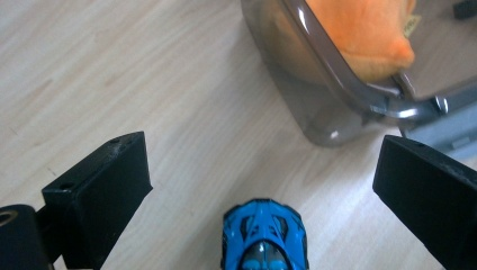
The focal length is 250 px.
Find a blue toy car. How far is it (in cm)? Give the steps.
Pixel: (263, 239)
Endpoints: (223, 234), (305, 234)
Apparent size = 305 − 223 = 82 px
Physical size ≈ 6.5 cm
Distance = focal length × physical size / apparent size = 250 × 6.5 / 82 = 19.8 cm
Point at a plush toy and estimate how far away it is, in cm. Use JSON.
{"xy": [363, 24], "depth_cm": 16.7}
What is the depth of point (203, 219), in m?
0.22
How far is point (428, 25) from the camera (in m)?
0.27
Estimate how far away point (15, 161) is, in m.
0.24
